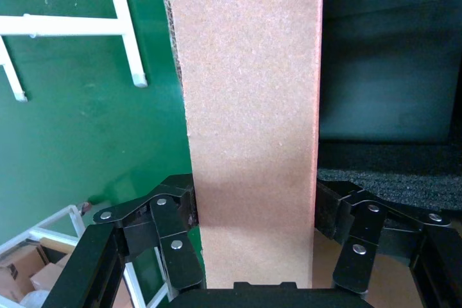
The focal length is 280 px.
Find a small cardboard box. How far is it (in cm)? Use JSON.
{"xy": [251, 127], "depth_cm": 12.4}
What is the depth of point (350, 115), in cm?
40.2
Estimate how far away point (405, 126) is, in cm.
37.8
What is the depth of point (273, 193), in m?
0.132
